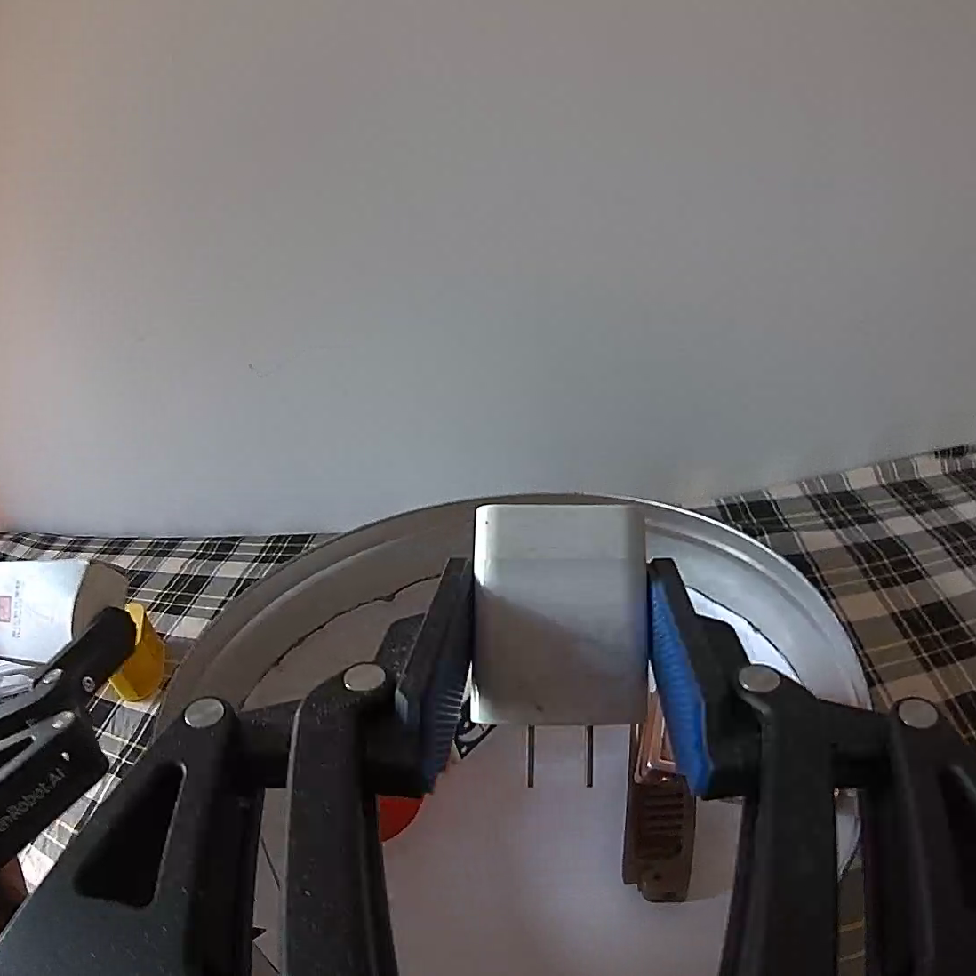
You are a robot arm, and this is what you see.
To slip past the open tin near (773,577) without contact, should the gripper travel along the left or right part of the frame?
Left.
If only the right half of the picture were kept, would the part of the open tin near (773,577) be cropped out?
No.
